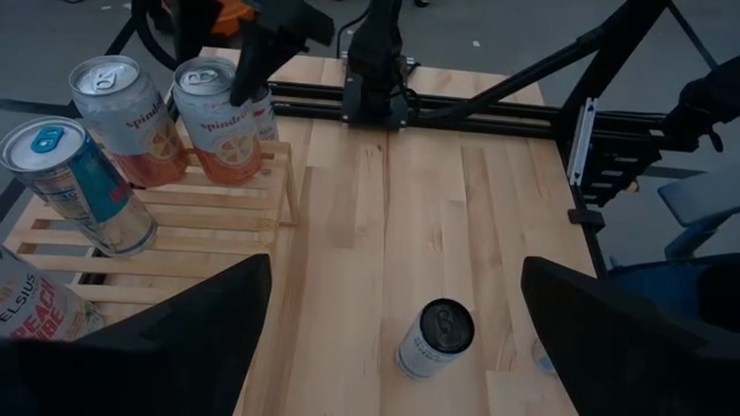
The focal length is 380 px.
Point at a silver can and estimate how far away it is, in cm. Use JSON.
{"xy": [437, 340], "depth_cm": 35.2}
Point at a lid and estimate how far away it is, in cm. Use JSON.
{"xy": [104, 74], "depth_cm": 31.3}
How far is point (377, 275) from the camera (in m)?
0.551
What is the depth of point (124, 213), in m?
0.316
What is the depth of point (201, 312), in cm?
6.9
